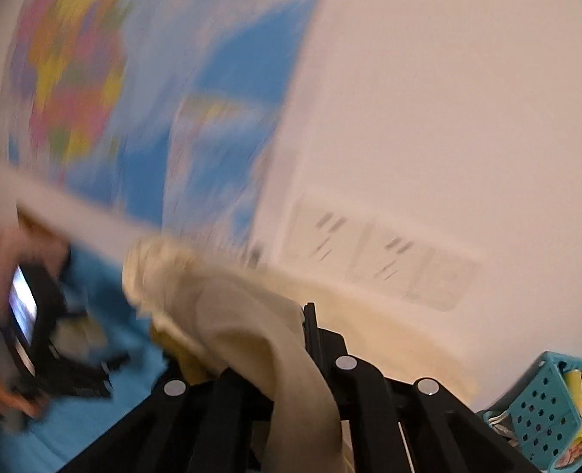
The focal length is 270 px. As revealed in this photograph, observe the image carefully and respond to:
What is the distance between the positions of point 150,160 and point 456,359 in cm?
57.1

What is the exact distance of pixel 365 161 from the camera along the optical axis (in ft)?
0.89

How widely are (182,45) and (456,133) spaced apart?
1.157 feet

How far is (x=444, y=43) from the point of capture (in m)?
0.20

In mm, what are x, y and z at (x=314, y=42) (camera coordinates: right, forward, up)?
(25, 238, 218)

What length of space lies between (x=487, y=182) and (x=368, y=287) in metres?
0.20

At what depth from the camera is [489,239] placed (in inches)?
10.34

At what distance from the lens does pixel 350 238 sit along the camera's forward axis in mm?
304

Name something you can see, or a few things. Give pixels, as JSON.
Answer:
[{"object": "teal perforated basket", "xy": [550, 415]}, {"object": "cream garment", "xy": [252, 312]}]

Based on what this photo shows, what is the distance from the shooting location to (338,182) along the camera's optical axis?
286 millimetres

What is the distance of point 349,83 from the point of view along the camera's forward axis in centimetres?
24.6

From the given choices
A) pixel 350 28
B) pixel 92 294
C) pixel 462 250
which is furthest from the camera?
pixel 92 294

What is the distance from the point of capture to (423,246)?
285mm

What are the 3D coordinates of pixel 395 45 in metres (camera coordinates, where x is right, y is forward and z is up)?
(0.112, 0.216, 0.210)

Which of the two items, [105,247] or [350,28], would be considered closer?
[350,28]

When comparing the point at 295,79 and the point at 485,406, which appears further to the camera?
the point at 485,406

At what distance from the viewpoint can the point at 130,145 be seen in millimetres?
339

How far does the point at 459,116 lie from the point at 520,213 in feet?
0.49
